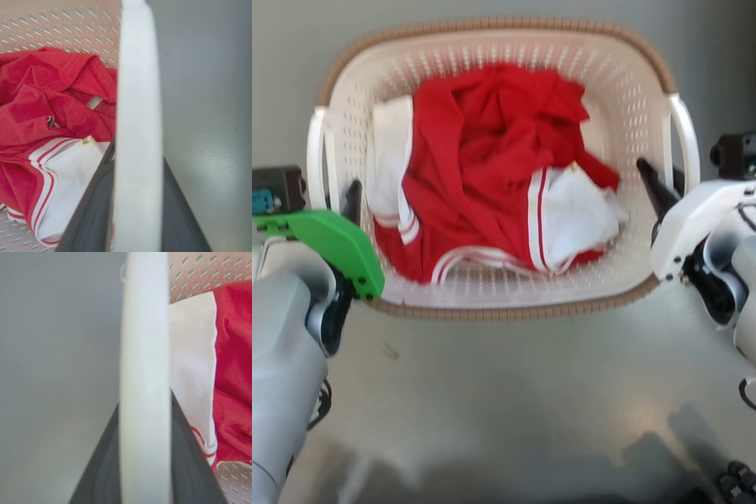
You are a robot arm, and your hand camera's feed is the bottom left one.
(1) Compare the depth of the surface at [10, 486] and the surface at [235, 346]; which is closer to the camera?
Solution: surface at [235, 346]
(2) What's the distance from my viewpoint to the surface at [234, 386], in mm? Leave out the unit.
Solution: 104
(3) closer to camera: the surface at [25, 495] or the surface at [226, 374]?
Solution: surface at [226, 374]
